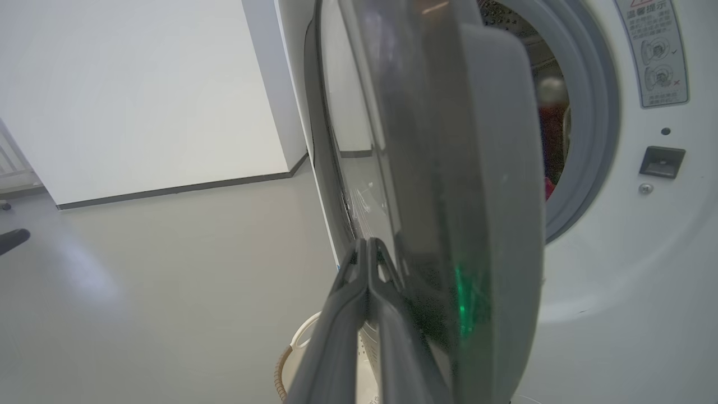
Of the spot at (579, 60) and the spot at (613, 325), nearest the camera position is the spot at (579, 60).
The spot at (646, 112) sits 17 cm from the camera.
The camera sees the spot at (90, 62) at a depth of 123 cm.
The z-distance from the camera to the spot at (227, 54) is 131 cm.
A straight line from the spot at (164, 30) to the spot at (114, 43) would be 27 cm long.
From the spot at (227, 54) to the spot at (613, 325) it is 161 cm.
